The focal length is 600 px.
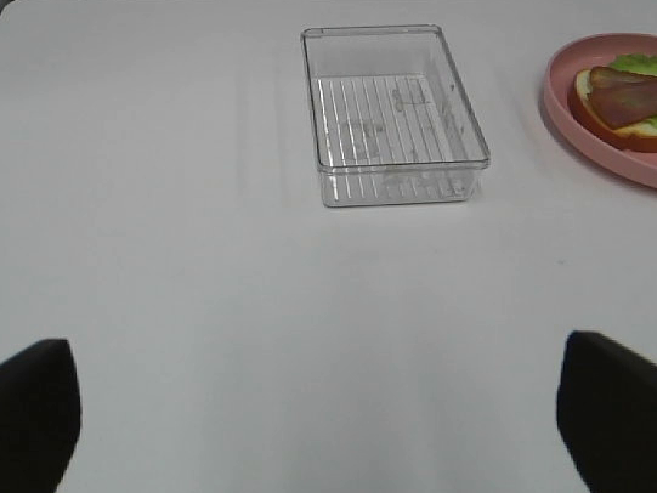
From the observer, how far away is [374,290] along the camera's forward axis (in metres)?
0.434

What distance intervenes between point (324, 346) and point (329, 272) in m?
0.061

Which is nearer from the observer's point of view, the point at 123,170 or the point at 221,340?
the point at 221,340

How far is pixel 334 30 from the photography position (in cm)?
55.8

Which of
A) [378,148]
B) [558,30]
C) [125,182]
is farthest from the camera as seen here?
[558,30]

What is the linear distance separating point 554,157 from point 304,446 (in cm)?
33.6

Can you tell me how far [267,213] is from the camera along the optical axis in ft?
1.564

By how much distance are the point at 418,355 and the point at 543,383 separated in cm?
8.0

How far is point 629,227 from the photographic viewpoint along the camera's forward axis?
0.482m

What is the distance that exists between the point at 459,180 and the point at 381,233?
0.248ft

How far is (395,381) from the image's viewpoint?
1.279 feet

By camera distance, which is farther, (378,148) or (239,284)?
(378,148)

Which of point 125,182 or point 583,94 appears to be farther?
point 583,94

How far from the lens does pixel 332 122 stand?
0.550m

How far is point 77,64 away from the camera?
23.14 inches

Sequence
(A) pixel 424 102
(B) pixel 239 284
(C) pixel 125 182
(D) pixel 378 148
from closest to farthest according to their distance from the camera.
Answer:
(B) pixel 239 284
(C) pixel 125 182
(D) pixel 378 148
(A) pixel 424 102

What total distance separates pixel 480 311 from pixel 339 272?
4.07 inches

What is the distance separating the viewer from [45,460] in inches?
4.24

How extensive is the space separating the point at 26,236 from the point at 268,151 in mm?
204

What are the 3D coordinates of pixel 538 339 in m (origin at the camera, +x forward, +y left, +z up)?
(0.414, -0.142, -0.063)

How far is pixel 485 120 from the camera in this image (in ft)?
1.832

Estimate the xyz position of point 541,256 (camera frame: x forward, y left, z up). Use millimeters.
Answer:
(460, -161, -8)

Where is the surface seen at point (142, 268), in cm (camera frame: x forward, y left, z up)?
(43.8, 13.6, -1.6)
